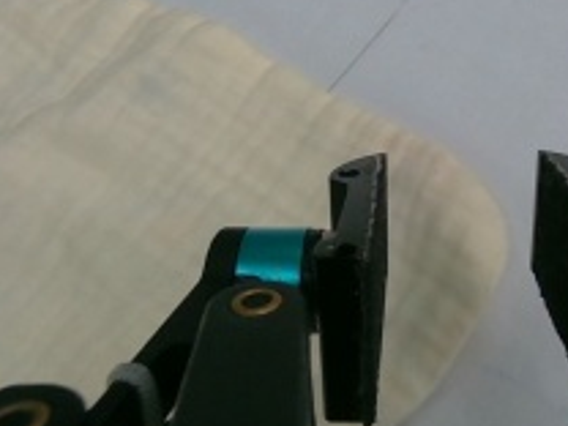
From the viewpoint of this photo, the spot at (140, 263) is 172 mm away.
The distance from the camera to the spot at (405, 331) is 147 mm.
The spot at (468, 326) lies at a distance from the spot at (522, 197) of about 39 mm.
How much farther the spot at (468, 326) is than the spot at (238, 312) from the camera: 71 mm.
The scene depth at the spot at (531, 129) is 162 mm.
The spot at (12, 135) appears at a camera distance of 202 mm.
